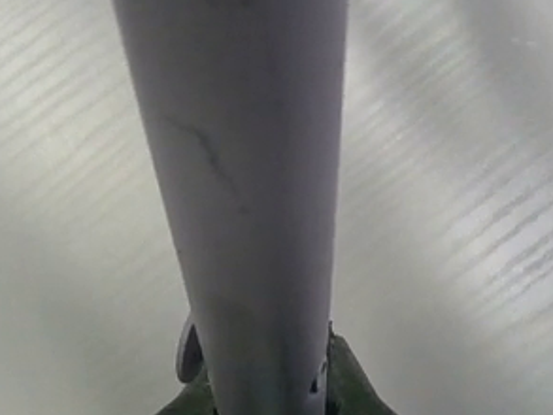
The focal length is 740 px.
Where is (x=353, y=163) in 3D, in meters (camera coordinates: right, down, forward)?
(0.021, -0.012, 0.203)

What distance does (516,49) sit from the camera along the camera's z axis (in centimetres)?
19.6

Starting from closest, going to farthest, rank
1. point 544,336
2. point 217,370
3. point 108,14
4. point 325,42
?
1. point 325,42
2. point 217,370
3. point 544,336
4. point 108,14

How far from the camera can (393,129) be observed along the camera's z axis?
0.660 feet

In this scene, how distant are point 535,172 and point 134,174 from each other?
0.11m

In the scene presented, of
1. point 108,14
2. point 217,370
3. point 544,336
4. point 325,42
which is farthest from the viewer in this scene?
point 108,14

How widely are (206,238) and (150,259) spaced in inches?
5.97

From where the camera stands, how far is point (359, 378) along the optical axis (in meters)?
0.12

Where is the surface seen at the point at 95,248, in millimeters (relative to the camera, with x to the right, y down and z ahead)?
(-52, 12, 214)

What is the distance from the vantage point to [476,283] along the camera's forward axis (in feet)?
0.65

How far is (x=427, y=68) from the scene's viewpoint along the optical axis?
200mm

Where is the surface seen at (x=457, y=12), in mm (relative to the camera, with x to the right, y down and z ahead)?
(49, -52, 199)

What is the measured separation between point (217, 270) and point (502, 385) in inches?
5.95

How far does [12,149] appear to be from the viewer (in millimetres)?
219

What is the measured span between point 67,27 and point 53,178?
0.04 m

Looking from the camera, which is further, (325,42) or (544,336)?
(544,336)

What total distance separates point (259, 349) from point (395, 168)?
0.13 meters

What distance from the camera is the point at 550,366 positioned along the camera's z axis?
194 mm

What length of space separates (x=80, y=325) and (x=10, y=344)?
0.02m

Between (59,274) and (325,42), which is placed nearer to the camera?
(325,42)

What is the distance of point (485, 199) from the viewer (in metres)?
0.20

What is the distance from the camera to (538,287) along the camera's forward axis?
0.638 feet
